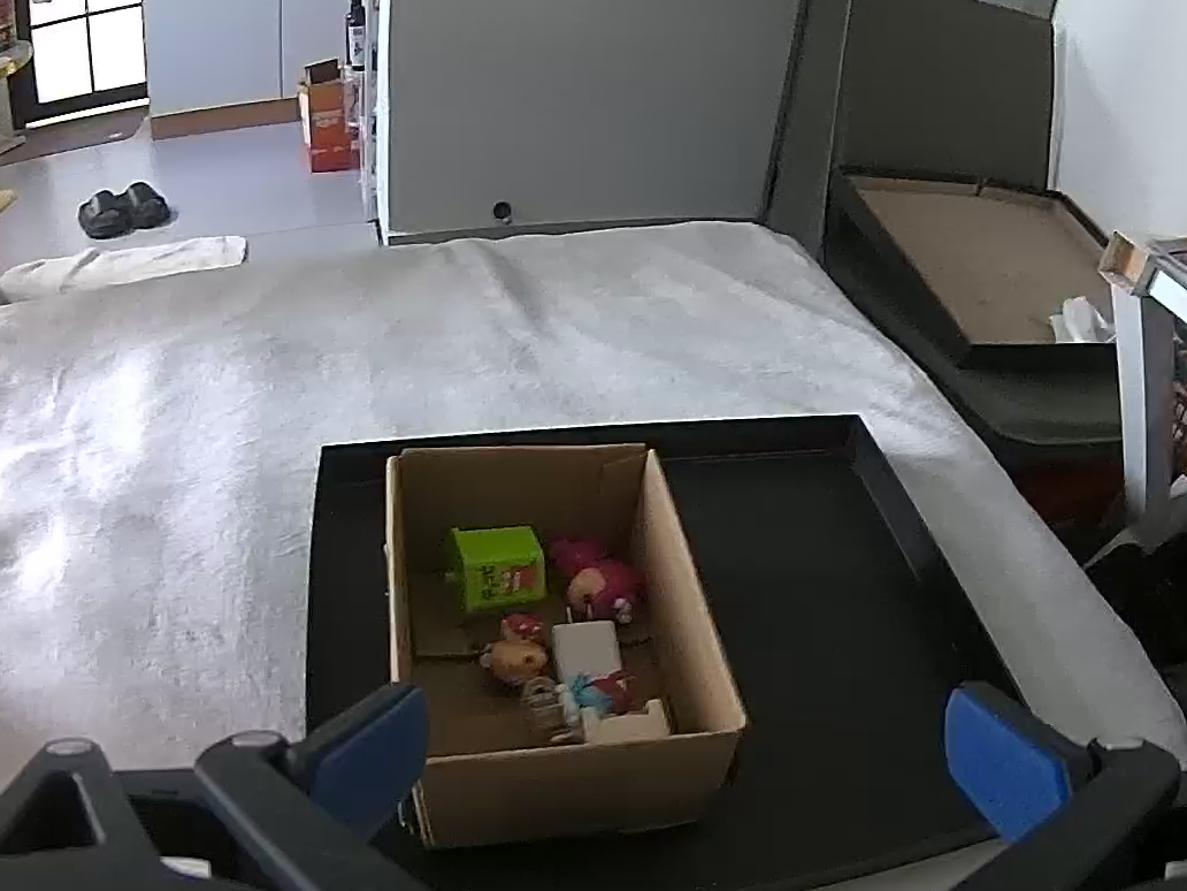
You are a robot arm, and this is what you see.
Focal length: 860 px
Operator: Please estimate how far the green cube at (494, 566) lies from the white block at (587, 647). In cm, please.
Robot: 6.9
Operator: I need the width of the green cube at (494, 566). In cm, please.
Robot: 5.6
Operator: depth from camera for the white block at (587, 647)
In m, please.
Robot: 0.474
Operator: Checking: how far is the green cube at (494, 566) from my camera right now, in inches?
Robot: 18.6
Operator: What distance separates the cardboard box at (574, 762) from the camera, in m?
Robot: 0.352
